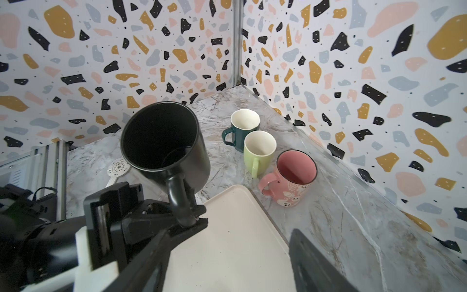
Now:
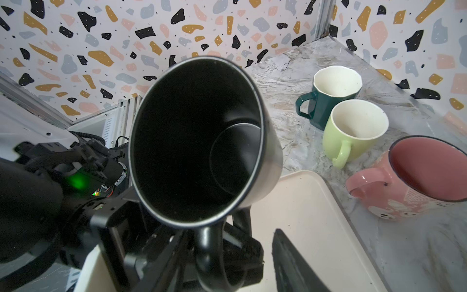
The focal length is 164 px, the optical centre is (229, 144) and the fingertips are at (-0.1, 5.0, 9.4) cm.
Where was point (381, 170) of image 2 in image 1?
[274, 173]
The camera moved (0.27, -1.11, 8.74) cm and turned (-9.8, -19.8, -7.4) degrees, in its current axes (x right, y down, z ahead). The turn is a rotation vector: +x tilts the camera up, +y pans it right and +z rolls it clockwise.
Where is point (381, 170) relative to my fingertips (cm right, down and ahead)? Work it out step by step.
In image 1: (274, 173)
Lens distortion: small
With the camera's turn undone = (274, 173) rotated by (9.8, 19.8, 7.4) degrees = (339, 157)
Parallax in x = 339 - 381 = -42 px
Pixels from centre = 339 - 229 = 110 px
Depth = (focal length * move right - pixels from centre * move ahead) / parallax = (164 * 0.27 - 110 * 8.74) / (-42) = (44.28 - 961.4) / (-42) = -917.12 / (-42) = 21.8 cm
Right of the camera ≈ 20.2 cm
Down from the camera ≈ 3.2 cm
Offset = (right, down, depth) - fingertips = (20.2, 3.2, 21.8) - (-0.1, 5.0, 9.4) = (20.3, -1.8, 12.4) cm
If I closed now, would that point be between the fingertips? no
